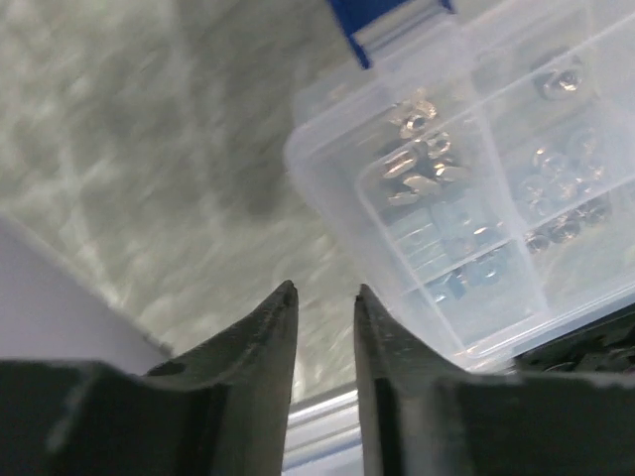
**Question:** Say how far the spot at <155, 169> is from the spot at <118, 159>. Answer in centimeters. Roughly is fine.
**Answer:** around 1 centimetre

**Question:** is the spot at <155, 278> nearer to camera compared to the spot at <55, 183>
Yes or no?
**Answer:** no

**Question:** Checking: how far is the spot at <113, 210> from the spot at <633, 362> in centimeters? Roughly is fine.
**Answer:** around 31 centimetres

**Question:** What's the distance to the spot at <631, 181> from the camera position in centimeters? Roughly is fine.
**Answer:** around 18 centimetres

